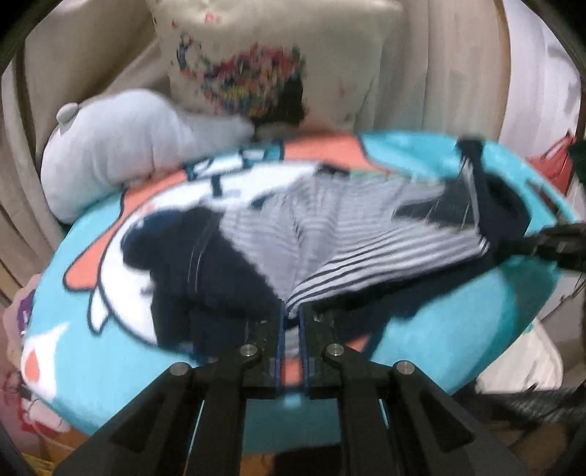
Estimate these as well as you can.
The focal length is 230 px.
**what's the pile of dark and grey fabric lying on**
a teal, orange and white patterned surface

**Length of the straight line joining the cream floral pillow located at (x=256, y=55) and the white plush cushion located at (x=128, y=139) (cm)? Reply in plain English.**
The Euclidean distance from the cream floral pillow located at (x=256, y=55) to the white plush cushion located at (x=128, y=139) measures 22.0 cm.

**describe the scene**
A heap of dark, grey and striped fabric, probably clothes, lies on a rounded surface patterned in teal, orange and white. A pale plush cushion and a cream floral pillow sit at the back, with beige curtain-like fabric behind them. Dark gripper parts poke in from the bottom edge, and the picture is a bit blurry.

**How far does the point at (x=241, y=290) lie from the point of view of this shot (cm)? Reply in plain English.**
From the look of it, the point at (x=241, y=290) is 13.3 cm from the camera.

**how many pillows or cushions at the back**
two

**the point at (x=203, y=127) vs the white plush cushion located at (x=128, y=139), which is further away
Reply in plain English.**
Of the point at (x=203, y=127) and the white plush cushion located at (x=128, y=139), the one farther from the camera is the point at (x=203, y=127).

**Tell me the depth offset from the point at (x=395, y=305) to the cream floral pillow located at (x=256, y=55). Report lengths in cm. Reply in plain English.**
Behind the point at (x=395, y=305), at a greater camera distance, sits the cream floral pillow located at (x=256, y=55), by 7.6 cm.

